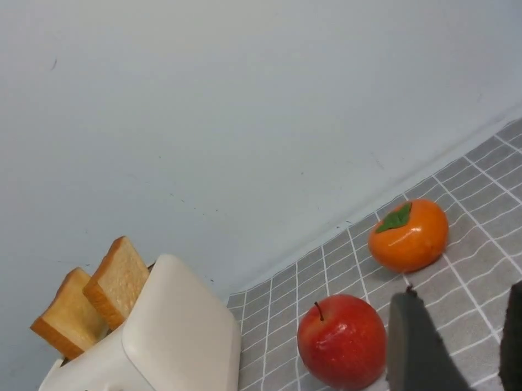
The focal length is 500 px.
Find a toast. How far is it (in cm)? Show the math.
Pixel: (114, 286)
Edge pixels: (97, 269), (138, 295)
Size in the image = sqrt((138 - 97)^2 + (295 - 269)^2) = 49 px
True size ≈ 5.3 cm
Distance from the camera = focal length * true size / size in the image = 500 * 5.3 / 49 = 54.1 cm
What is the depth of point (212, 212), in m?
0.821
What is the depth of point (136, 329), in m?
0.476
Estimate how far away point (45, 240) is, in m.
0.832
